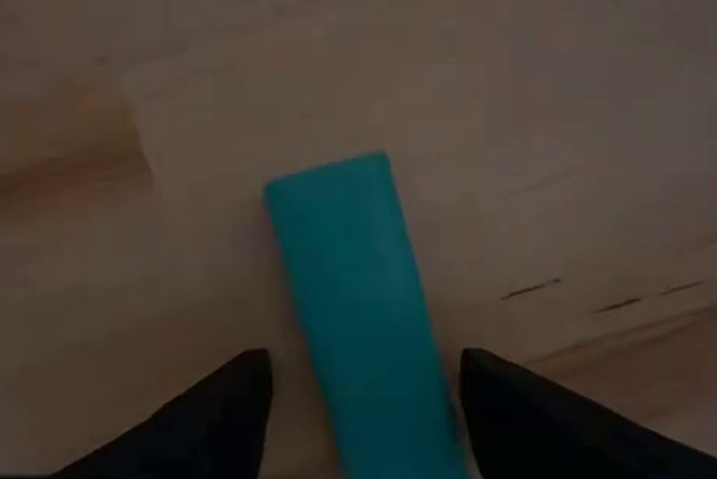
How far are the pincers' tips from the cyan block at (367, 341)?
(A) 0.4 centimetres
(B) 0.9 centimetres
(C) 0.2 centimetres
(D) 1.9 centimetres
D
